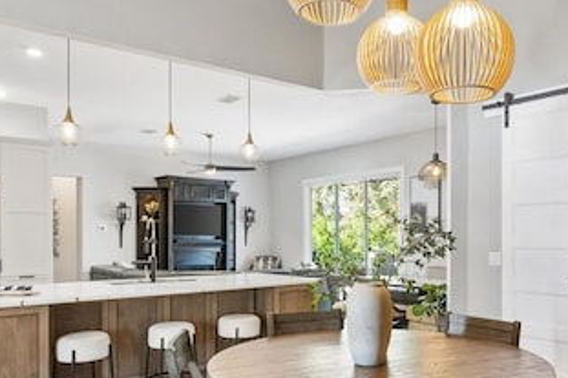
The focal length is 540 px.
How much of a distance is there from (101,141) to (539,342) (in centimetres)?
732

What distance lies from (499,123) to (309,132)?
4.03m

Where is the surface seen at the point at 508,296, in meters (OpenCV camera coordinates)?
(1.73, 0.83, 3.89)

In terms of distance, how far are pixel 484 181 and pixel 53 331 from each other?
3.54 metres

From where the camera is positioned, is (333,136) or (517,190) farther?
(333,136)

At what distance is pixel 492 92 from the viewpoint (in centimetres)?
224

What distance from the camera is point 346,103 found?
6157 mm

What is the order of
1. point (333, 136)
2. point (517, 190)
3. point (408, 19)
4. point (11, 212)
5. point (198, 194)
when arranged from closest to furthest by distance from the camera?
point (408, 19), point (517, 190), point (11, 212), point (333, 136), point (198, 194)

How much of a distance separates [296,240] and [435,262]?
3.64 metres

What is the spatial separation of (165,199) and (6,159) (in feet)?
10.5

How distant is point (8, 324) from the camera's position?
371 cm

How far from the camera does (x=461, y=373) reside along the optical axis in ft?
6.06

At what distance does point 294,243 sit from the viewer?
33.5 ft

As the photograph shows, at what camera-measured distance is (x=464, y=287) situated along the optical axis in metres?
4.27

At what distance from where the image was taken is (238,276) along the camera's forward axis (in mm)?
5716

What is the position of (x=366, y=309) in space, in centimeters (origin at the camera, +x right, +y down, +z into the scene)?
(32, 47, 201)

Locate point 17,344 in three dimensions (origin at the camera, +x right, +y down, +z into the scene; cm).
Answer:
(-177, 106, 373)

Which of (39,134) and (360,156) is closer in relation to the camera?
(39,134)

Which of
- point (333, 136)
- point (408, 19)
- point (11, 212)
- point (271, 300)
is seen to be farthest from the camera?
point (333, 136)

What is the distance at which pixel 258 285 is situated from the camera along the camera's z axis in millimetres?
4825

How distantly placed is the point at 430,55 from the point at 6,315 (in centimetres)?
317

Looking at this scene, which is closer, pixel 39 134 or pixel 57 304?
pixel 57 304

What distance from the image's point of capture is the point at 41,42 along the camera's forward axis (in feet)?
15.6
